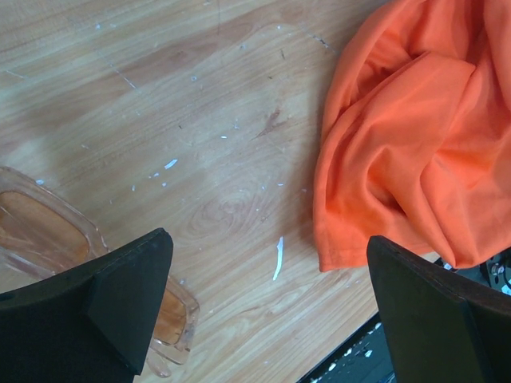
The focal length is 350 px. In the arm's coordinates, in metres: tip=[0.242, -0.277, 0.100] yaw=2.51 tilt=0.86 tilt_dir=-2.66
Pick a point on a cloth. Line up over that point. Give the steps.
Cloth: pixel (449, 175)
Going straight down, the gripper lands at: (207, 207)
Error right in the picture: about 0.205 m
Error up in the picture: about 0.018 m
Picture right, in the arm's axes = (cos(yaw), sin(yaw)) = (cos(2.51), sin(2.51)) = (-0.807, 0.590)
Picture up, in the arm's axes = (-sin(yaw), cos(yaw)) = (-0.590, -0.807)
Move = error right * picture right + error up * picture up = 0.205 * (-0.807, 0.590) + 0.018 * (-0.590, -0.807) = (-0.176, 0.106) m
Target = tip + move = (0.242, -0.277) + (-0.176, 0.106) = (0.066, -0.171) m
Length of the move = sqrt((-0.176)^2 + 0.106^2) = 0.205 m
Already lined up (within 0.02 m)? 0.205 >= 0.02, so no
